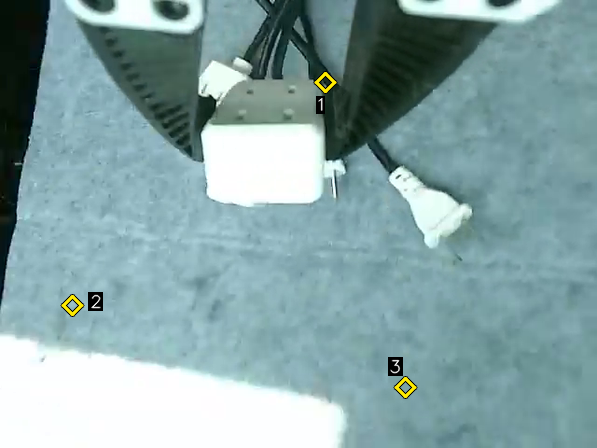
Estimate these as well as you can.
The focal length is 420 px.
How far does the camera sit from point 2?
Approximately 26.5 cm

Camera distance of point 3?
Approximately 19.7 cm

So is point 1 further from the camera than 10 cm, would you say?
Yes

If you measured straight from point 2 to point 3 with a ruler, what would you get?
Approximately 20.4 cm

